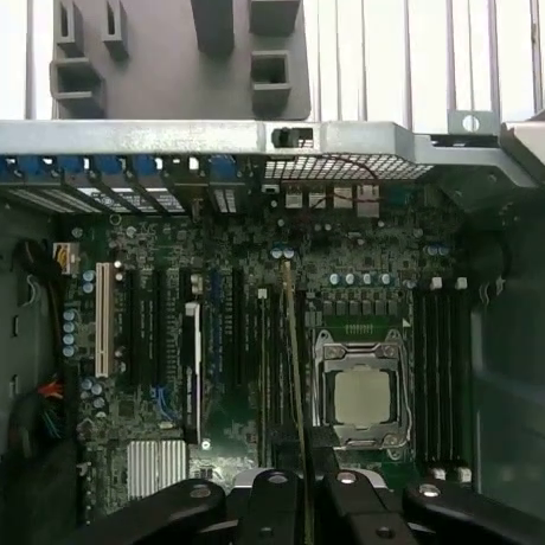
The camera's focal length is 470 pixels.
[request] I need the width of the CPU socket. [centimeters] Round it.
[reply] Around 7 centimetres
[request] Give me the direct distance from the CPU socket at (360, 388) to the large green motherboard at (216, 366). [centimeters] Round it.
[reply] Around 11 centimetres
